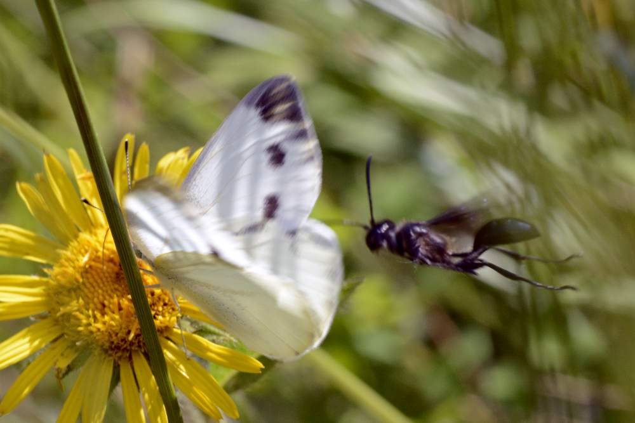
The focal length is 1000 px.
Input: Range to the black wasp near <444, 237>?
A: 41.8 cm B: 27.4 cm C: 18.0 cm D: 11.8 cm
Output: D
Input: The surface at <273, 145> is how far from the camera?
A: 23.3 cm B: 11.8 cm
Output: B
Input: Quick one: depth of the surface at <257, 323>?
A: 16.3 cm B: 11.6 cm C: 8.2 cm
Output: B
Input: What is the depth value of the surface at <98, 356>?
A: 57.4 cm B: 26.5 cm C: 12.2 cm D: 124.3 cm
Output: C
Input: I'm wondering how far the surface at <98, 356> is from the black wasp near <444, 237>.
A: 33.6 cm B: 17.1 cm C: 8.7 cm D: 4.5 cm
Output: D
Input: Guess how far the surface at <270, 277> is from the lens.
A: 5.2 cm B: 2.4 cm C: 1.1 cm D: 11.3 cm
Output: D
